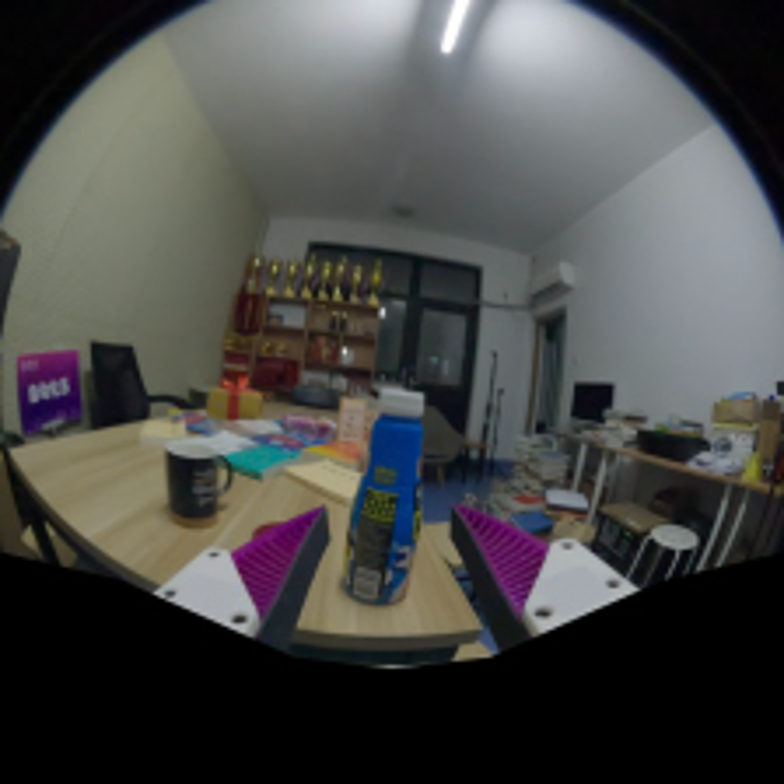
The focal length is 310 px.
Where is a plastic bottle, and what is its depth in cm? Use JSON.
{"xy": [386, 523], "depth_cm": 21.0}
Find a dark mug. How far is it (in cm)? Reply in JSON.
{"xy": [190, 470], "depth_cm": 29.3}
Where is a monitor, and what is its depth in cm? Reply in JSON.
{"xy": [589, 400], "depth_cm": 242.3}
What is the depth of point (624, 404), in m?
2.050
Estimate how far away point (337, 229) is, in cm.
386.0
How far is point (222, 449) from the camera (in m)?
0.599
